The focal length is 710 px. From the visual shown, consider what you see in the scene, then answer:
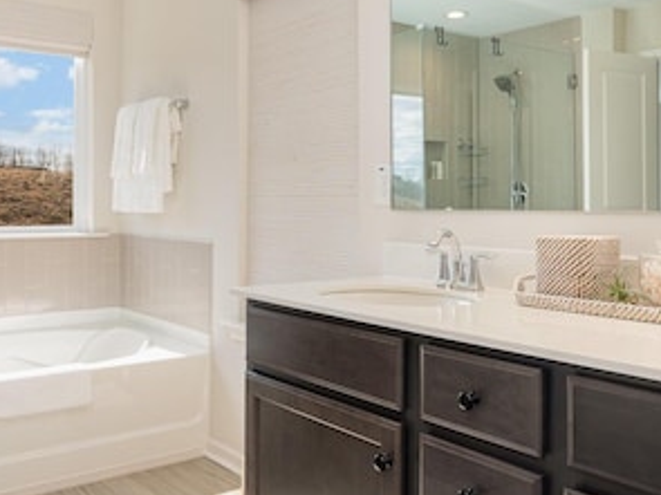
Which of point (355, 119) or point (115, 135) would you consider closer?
point (355, 119)

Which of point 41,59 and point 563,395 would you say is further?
point 41,59

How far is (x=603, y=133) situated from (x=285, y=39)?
1.41 meters

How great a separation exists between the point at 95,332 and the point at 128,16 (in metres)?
1.77

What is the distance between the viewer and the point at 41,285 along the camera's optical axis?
12.5ft

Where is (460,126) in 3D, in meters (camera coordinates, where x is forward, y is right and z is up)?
(2.03, 0.37, 0.35)

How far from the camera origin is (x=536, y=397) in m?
1.18

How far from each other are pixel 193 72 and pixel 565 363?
8.43 feet

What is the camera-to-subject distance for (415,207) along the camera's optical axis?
7.10ft

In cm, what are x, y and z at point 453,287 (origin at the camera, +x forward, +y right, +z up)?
(194, 33, -10)

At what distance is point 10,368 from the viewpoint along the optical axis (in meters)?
3.50

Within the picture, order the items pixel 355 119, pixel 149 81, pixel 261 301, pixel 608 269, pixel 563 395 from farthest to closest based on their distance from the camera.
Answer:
pixel 149 81 → pixel 355 119 → pixel 261 301 → pixel 608 269 → pixel 563 395

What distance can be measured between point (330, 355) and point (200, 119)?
1.90 metres

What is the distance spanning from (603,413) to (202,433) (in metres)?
2.45

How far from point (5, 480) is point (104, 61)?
230 cm

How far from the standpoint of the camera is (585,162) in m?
1.72

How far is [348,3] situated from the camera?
238 cm

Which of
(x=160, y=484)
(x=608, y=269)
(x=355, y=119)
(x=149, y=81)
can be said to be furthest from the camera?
(x=149, y=81)

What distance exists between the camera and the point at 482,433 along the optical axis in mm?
1282

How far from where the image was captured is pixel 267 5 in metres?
2.79

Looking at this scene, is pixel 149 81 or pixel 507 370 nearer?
pixel 507 370

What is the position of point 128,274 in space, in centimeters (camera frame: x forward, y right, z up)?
(399, -114, -14)

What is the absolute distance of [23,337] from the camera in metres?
3.66
